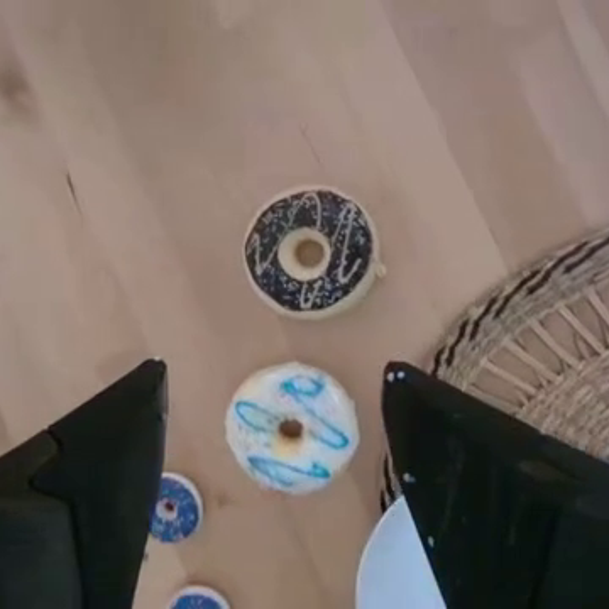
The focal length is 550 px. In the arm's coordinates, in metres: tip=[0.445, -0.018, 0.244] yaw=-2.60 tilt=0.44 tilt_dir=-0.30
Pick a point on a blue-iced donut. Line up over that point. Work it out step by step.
Blue-iced donut: pixel (180, 508)
Spot straight below the gripper: (365, 317)
Error right in the image ≈ -0.123 m
Error up in the image ≈ -0.134 m
Image right, in the arm's axes = (cos(yaw), sin(yaw)) = (cos(-2.60), sin(-2.60)) = (-0.857, -0.516)
Image up, in the arm's axes = (-sin(yaw), cos(yaw)) = (0.516, -0.857)
Move = error right × image right + error up × image up = -0.123 × (-0.857, -0.516) + (-0.134) × (0.516, -0.857) = (0.036, 0.178) m
Goal = tip + move = (0.445, -0.018) + (0.036, 0.178) = (0.481, 0.160) m
Length of the move = √(0.036² + 0.178²) = 0.182 m
Lined up before moving (within 0.02 m)? 0.182 ≥ 0.02, so no
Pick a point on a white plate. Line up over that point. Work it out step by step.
White plate: pixel (396, 584)
Spot straight below the gripper: (365, 317)
Error right in the image ≈ 0.022 m
Error up in the image ≈ -0.163 m
Image right, in the arm's axes = (cos(yaw), sin(yaw)) = (cos(-2.60), sin(-2.60)) = (-0.857, -0.516)
Image up, in the arm's axes = (-sin(yaw), cos(yaw)) = (0.516, -0.857)
Move = error right × image right + error up × image up = 0.022 × (-0.857, -0.516) + (-0.163) × (0.516, -0.857) = (-0.103, 0.128) m
Goal = tip + move = (0.445, -0.018) + (-0.103, 0.128) = (0.342, 0.110) m
Length of the move = √((-0.103)² + 0.128²) = 0.164 m
Lined up before moving (within 0.02 m)? 0.164 ≥ 0.02, so no
